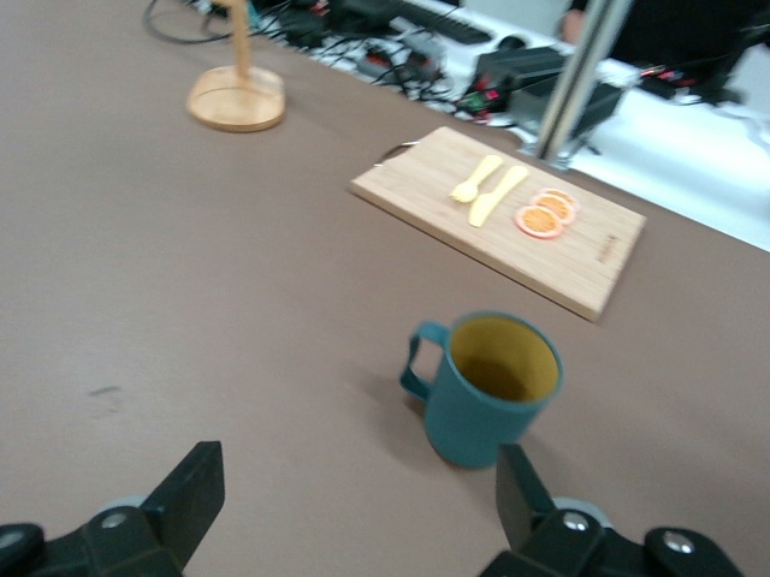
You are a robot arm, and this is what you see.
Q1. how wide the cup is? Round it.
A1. 10 cm

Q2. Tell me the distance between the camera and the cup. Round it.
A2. 37 cm

